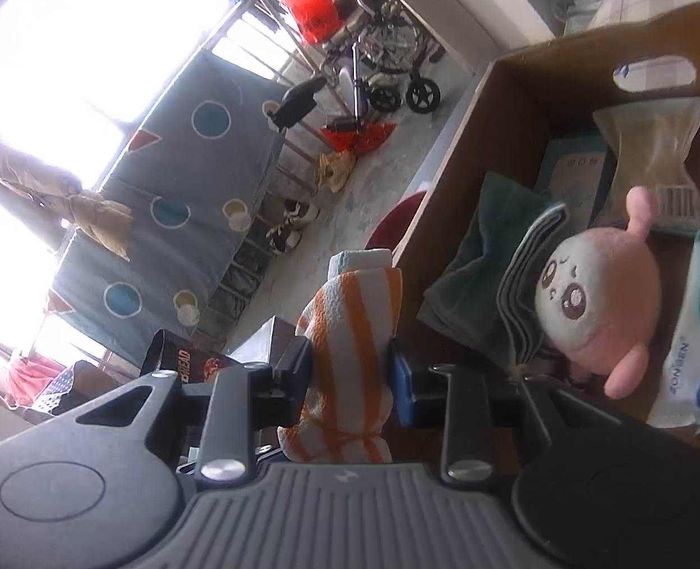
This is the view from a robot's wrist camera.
<question>Depth of the spot at pixel (150, 153) from the viewer? Reply in plain English.</question>
<answer>It's about 2.06 m away.</answer>
<question>In this picture, how far from the camera is the spot at pixel (157, 142)? Reply in plain English.</question>
<answer>The camera is 2.08 m from the spot at pixel (157, 142).</answer>
<question>Estimate the camera's range to the spot at pixel (247, 115). Reply in plain English.</question>
<answer>2.33 m.</answer>
<question>Give the depth of the spot at pixel (549, 5) relative to the camera. Reply in plain English.</question>
<answer>The camera is 1.31 m from the spot at pixel (549, 5).</answer>
